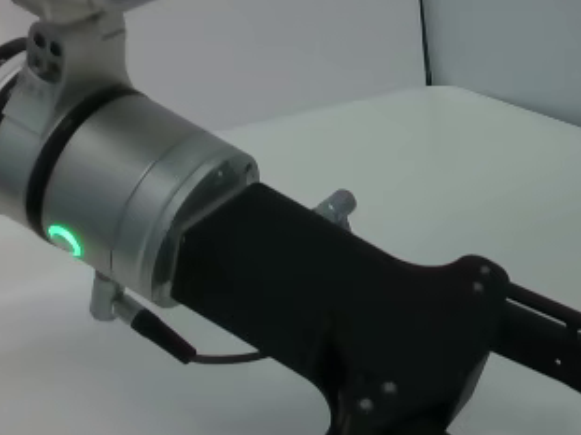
**the camera and point 538,282 more than 9 inches apart?**
yes

**How far into the scene is point 191,215, counting from the camera? Give it in inches.**
Maybe 13.9 inches.

**Estimate how far from the lens point 178,290 is. Give it in inches.**
I'd say 14.2 inches.

**Work out how far point 221,42 is from point 443,305. Give it in inches.**
Just about 22.5 inches.

**Point 393,92 and point 538,282: distance? Give it in inches.**
roughly 16.5 inches

**In terms of depth, which comes first from the camera: point 221,42 or point 548,165?**
Closer: point 548,165

